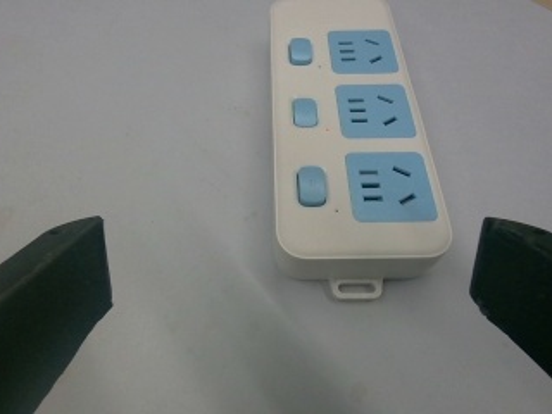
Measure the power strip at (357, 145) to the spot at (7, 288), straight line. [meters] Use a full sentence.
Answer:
A straight line from the power strip at (357, 145) to the spot at (7, 288) would be 0.143 metres long.
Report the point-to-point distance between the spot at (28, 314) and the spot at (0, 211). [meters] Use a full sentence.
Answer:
The vector from the spot at (28, 314) to the spot at (0, 211) has a length of 0.158 metres.
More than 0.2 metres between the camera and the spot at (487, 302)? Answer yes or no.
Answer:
No
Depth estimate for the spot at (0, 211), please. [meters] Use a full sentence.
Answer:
The photo places the spot at (0, 211) at a depth of 0.184 metres.
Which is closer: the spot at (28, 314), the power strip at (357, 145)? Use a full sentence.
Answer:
Of the spot at (28, 314) and the power strip at (357, 145), the shallower in depth is the spot at (28, 314).
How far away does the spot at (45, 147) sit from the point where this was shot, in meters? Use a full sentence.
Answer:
From the viewpoint of this photo, the spot at (45, 147) is 0.204 metres away.
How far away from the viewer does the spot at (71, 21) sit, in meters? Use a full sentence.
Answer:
The spot at (71, 21) is at a depth of 0.258 metres.
